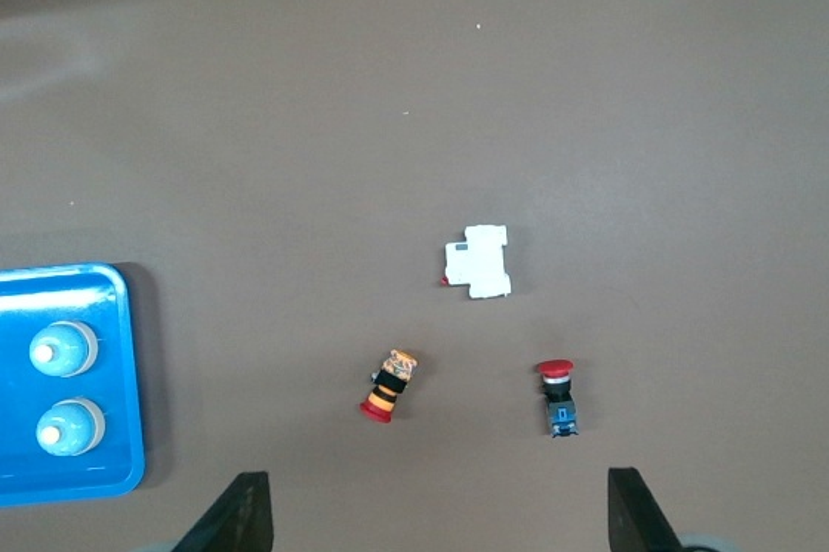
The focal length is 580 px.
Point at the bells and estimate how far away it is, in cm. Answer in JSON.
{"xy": [64, 349], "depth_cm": 62.6}
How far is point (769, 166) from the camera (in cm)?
63.9
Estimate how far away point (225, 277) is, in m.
0.660
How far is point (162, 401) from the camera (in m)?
0.665
